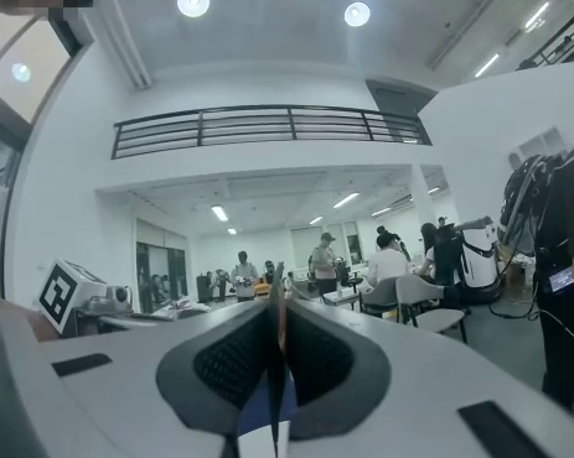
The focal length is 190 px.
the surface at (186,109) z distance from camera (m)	3.00
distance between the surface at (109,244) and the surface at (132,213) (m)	0.98
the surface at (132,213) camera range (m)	3.27
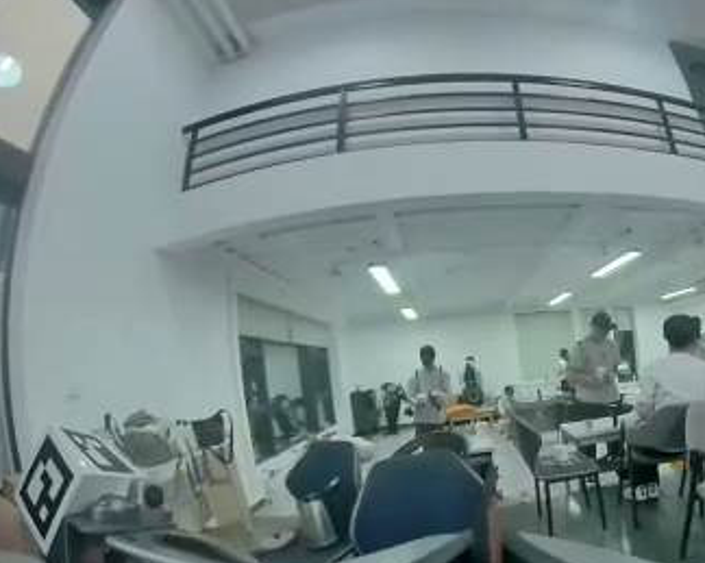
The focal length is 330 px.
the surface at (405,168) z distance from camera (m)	2.79
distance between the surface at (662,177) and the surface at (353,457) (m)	3.46
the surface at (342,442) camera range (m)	1.57
